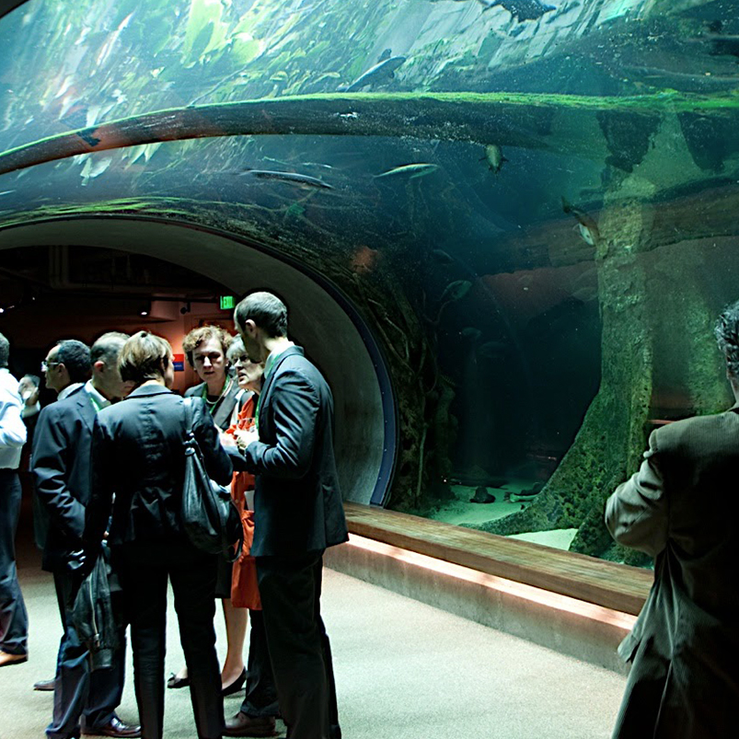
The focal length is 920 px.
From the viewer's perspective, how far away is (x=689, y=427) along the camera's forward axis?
2.28 meters

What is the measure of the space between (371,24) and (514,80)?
1.52 m

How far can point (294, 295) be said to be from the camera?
41.5 feet

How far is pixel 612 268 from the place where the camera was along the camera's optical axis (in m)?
9.85

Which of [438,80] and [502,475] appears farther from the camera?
[502,475]

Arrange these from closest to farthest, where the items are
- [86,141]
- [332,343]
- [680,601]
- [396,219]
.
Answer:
[680,601], [86,141], [396,219], [332,343]

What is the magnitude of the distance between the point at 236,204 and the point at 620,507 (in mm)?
8422

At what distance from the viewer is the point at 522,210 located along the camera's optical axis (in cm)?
1006

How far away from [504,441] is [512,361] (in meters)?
1.04

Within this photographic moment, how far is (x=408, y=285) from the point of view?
11.6 meters

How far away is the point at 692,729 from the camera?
2.21 m

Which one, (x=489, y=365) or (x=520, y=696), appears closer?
(x=520, y=696)

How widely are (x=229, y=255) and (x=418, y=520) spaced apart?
4.72 meters

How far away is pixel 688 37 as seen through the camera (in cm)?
633

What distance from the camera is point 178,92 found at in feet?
21.1

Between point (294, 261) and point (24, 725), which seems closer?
point (24, 725)

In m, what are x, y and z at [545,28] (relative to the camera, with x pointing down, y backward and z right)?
(-2.50, -6.73, 1.29)

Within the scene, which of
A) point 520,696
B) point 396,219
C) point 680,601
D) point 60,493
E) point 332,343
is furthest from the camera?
point 332,343

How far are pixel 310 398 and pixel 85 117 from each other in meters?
3.50

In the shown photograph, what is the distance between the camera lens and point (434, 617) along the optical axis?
7.31 meters

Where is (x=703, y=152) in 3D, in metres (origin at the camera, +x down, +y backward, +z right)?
(-1.83, -7.78, 2.81)

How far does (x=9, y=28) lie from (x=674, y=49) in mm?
4605

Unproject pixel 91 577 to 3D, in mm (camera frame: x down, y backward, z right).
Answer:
(871, -3829, -1164)
